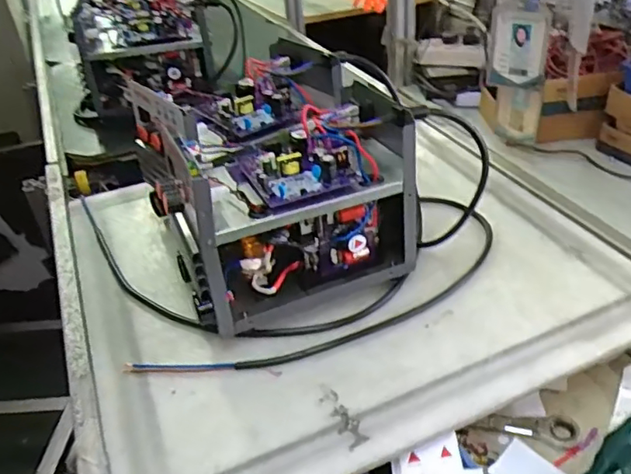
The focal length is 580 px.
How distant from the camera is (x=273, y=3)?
7.350 ft

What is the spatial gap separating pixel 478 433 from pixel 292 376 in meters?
0.20

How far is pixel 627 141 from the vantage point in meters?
0.83

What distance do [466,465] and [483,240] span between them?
29.1 centimetres

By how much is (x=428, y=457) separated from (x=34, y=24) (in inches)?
76.12

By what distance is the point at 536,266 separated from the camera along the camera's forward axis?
675 millimetres

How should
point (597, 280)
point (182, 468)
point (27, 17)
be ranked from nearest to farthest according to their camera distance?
1. point (182, 468)
2. point (597, 280)
3. point (27, 17)

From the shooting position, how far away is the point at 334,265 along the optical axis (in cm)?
64.9

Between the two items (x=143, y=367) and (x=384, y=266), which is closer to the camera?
(x=143, y=367)

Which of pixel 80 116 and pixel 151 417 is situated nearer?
pixel 151 417

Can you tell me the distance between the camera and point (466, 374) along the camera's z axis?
55.7cm

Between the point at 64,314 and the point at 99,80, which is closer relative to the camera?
the point at 64,314

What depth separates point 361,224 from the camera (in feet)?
2.01

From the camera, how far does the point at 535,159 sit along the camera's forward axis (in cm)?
86.6

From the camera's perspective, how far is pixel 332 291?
2.134 feet

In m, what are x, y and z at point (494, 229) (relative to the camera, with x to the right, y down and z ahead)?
(0.226, -0.009, 0.731)

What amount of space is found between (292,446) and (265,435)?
0.096 ft

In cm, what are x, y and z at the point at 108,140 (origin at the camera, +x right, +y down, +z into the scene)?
(-37.6, -17.5, 106.5)

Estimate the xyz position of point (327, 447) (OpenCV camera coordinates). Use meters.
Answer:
(0.011, 0.185, 0.511)

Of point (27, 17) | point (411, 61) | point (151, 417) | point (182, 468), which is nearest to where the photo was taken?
point (182, 468)

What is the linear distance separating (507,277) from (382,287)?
0.15m

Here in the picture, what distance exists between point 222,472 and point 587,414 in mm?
382

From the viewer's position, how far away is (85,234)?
0.81 meters
